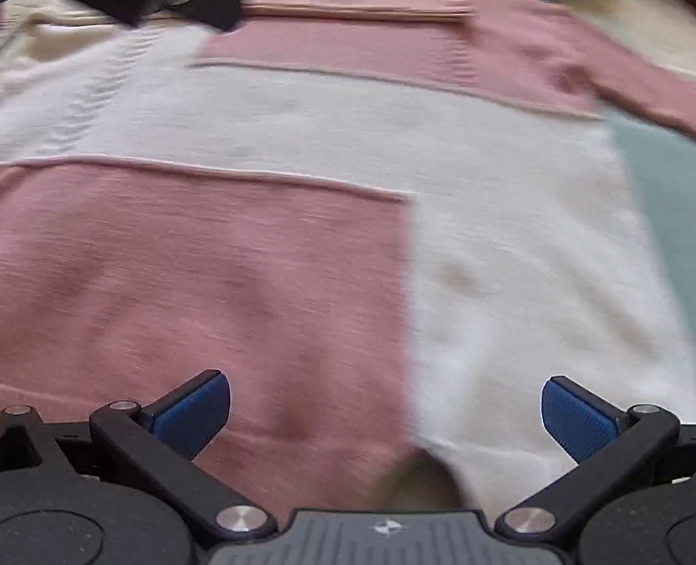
The distance between the lens and pixel (679, 209) is 10 inches.
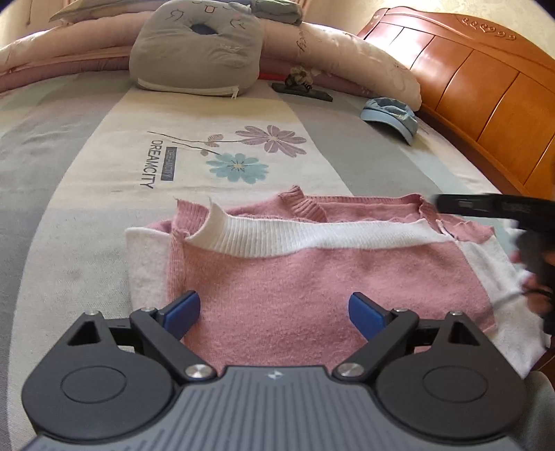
The distance between the lens and pixel (351, 101) is 28 inches.
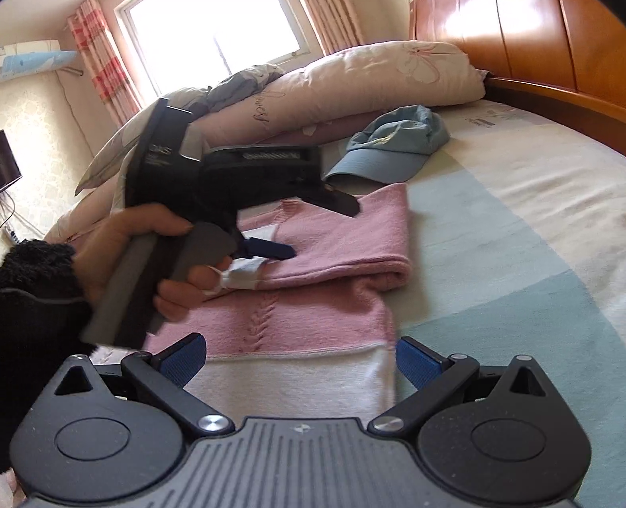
The distance between the lens and pixel (146, 366) is 3 inches.
